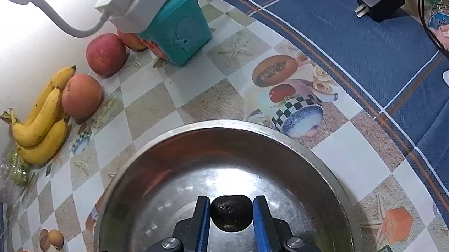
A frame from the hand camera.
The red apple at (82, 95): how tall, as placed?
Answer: 5.7 cm
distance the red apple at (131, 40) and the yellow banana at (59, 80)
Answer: 15.1 cm
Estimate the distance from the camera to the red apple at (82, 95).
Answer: 26.8 cm
